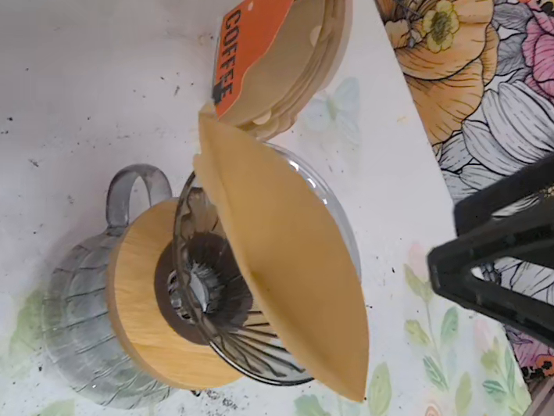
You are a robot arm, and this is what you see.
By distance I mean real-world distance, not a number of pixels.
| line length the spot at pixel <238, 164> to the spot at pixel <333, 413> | 12.4 inches. |
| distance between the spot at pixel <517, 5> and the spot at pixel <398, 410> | 19.1 inches. |
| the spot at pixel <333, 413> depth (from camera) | 18.0 inches. |
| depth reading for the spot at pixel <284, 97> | 18.5 inches. |
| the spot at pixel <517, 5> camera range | 25.3 inches. |
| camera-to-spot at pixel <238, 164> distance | 8.3 inches. |
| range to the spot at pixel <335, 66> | 18.6 inches. |
